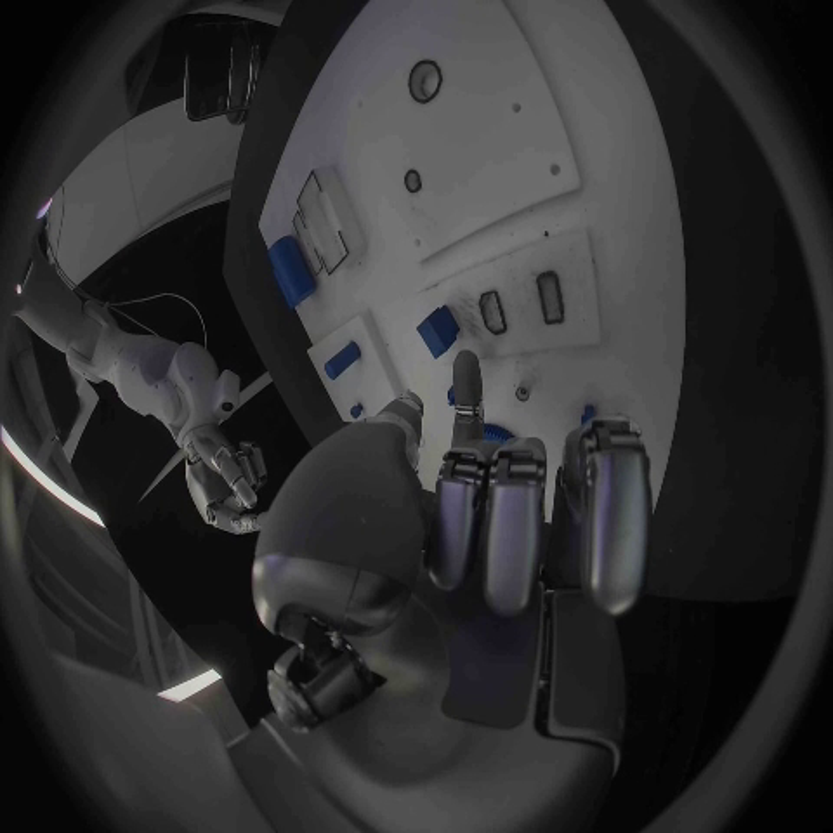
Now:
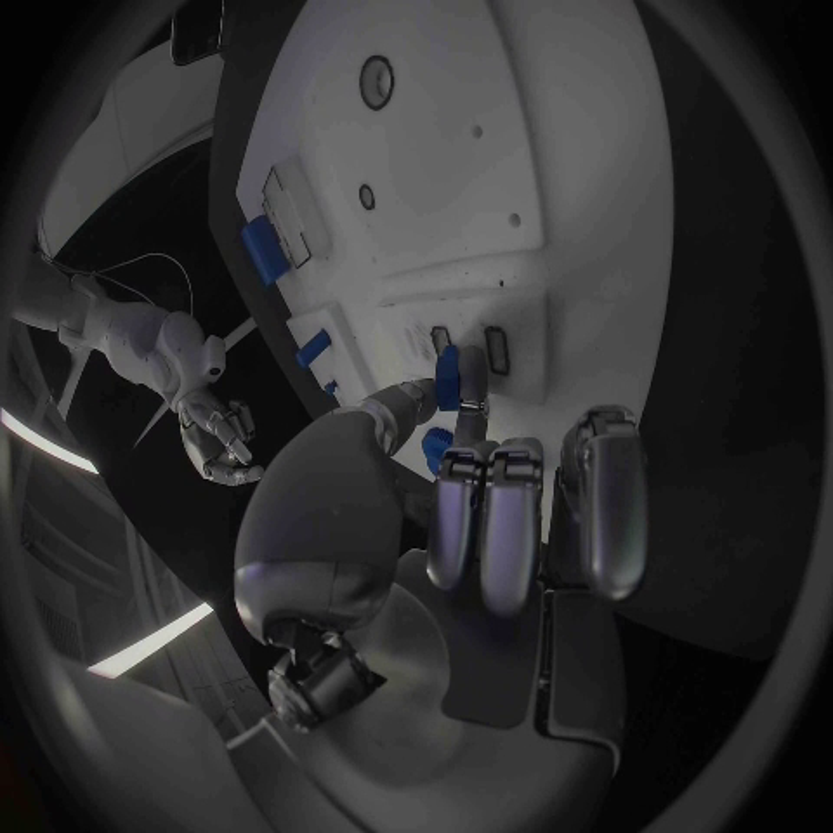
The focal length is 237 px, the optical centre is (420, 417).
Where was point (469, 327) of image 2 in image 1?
[520, 281]
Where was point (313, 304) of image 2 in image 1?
[339, 321]
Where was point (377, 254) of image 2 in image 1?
[422, 234]
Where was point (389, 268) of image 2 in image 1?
[435, 245]
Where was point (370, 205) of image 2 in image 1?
[416, 188]
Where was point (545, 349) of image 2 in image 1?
[595, 281]
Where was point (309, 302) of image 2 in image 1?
[335, 321]
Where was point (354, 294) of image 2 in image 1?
[390, 293]
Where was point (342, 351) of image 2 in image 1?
[372, 358]
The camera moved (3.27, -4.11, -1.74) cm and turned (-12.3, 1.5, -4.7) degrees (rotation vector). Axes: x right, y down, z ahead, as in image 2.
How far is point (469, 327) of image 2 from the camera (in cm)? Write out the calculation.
Same point in image 1: (520, 281)
Lens distortion: too large to triangulate
Depth by eye ≈ 12.0 cm
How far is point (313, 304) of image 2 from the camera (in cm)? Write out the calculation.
Same point in image 1: (339, 321)
Lens distortion: too large to triangulate
Depth by eye ≈ 23.6 cm
